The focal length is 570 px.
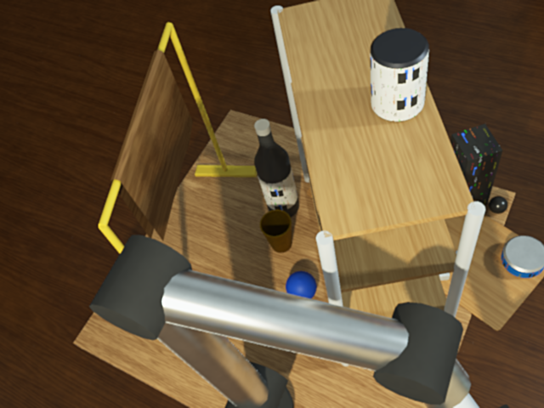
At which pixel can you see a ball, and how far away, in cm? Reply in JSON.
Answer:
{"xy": [301, 285], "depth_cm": 119.1}

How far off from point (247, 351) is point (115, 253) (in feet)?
4.304

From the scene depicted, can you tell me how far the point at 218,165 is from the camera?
1.468 metres

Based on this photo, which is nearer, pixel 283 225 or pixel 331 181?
pixel 331 181

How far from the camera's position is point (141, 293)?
2.171ft

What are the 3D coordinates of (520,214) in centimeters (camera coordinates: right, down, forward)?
(93.0, 4.0, 216.5)

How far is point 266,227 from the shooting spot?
4.221 ft

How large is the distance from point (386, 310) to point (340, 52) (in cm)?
45.1

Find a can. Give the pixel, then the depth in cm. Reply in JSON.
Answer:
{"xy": [399, 73], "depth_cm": 73.1}

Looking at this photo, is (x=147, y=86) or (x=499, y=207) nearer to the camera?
(x=147, y=86)

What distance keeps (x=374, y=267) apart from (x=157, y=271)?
0.357 m

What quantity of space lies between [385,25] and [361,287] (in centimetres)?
41.9

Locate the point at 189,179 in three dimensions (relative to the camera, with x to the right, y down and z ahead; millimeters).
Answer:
(-211, -62, 1470)

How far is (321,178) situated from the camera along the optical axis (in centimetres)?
78.2

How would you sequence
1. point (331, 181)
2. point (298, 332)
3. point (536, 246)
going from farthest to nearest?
1. point (536, 246)
2. point (331, 181)
3. point (298, 332)

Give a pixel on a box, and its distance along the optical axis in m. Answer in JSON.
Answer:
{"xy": [477, 160], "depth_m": 1.133}

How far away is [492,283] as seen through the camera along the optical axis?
1193mm

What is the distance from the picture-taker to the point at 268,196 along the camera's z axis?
1.292m

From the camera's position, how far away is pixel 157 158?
100.8 centimetres

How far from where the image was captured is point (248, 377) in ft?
3.065
